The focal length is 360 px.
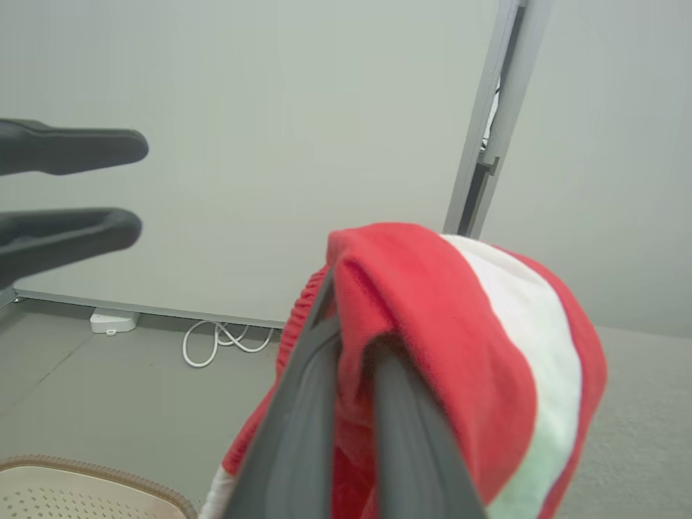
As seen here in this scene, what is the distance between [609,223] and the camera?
2.171ft

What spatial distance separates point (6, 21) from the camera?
22.36 inches

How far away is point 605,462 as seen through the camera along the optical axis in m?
0.253

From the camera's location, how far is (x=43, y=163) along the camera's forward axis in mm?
104

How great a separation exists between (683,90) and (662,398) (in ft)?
1.793

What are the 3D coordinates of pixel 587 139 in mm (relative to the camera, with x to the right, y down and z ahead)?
(424, -211, 595)

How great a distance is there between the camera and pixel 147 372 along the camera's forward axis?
0.749 meters

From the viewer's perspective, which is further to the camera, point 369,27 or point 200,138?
point 200,138

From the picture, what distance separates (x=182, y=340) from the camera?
33.20 inches

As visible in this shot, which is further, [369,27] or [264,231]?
[264,231]

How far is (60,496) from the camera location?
43.1 cm

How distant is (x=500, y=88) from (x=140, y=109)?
623 millimetres

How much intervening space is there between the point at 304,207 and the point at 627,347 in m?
0.544

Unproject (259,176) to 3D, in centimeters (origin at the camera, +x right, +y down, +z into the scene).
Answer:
(-16.2, -15.6, 66.5)

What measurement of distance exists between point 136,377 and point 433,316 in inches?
32.84

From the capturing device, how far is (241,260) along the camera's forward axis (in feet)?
2.458

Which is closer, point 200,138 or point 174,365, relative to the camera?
point 200,138

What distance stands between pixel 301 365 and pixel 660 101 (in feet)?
2.569

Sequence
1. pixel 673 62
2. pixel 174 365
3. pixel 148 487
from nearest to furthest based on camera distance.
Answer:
pixel 148 487, pixel 673 62, pixel 174 365

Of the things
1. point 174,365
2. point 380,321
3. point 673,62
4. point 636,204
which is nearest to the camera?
point 380,321

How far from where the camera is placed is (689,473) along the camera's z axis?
242mm

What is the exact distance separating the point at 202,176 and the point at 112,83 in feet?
0.690

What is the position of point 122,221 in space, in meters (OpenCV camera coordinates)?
(-0.083, -0.014, 0.133)
